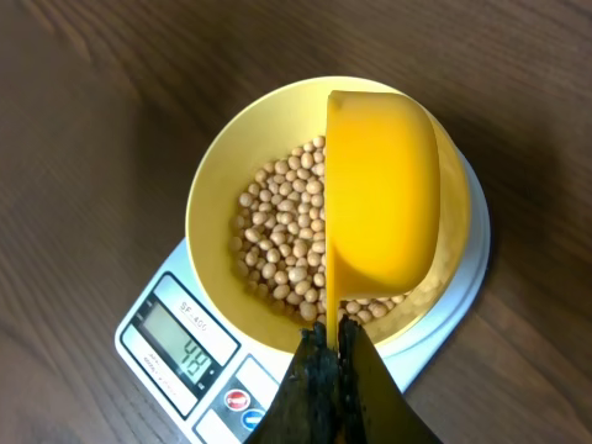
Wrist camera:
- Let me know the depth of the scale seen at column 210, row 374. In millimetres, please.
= 225
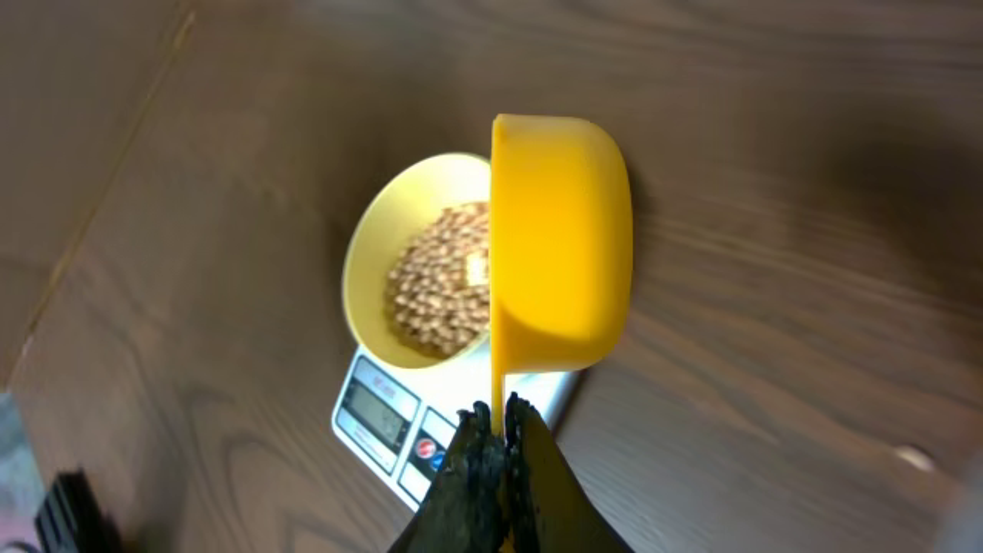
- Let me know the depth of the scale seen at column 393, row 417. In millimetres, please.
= 329
